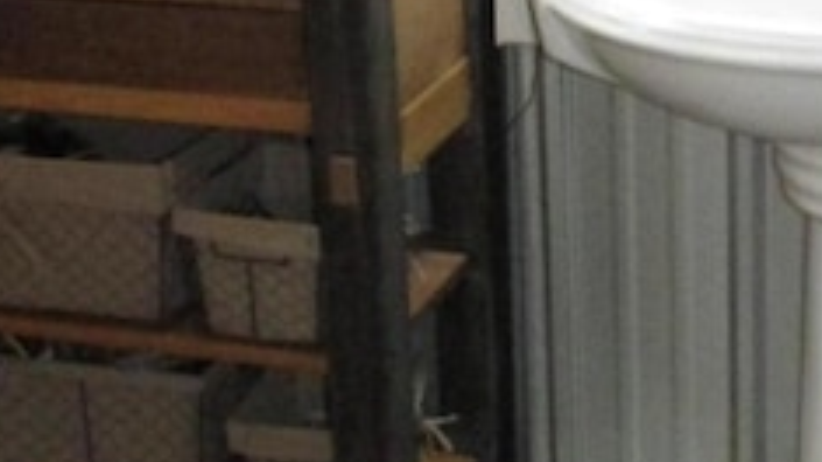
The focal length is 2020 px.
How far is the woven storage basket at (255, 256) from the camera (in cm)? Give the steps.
Edge pixels: (258, 141), (256, 342)
Physical size: about 21.3 cm
Size in pixels = sqrt((258 - 256)^2 + (342 - 141)^2) = 201 px
Distance = focal length * physical size / size in pixels = 2020 * 21.3 / 201 = 214.1 cm
